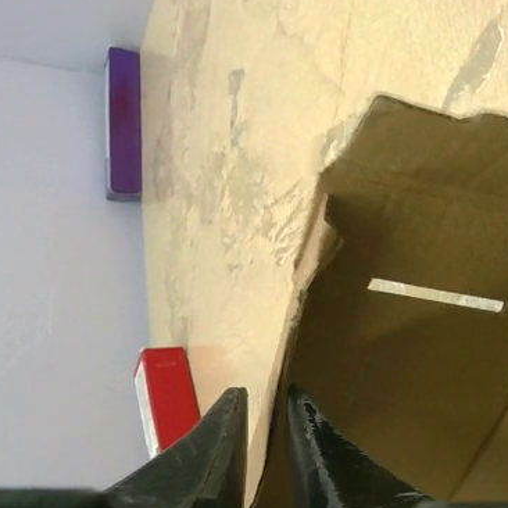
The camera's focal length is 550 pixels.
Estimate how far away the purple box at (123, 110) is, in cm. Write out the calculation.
True size ≈ 19.5 cm
Endpoints: (123, 49), (123, 200)
Apparent size = 200 − 49 = 151 px
Distance = focal length × true size / apparent size = 550 × 19.5 / 151 = 71.0 cm
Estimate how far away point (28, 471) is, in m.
0.648
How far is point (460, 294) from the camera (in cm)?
14.1
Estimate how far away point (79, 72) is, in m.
0.743
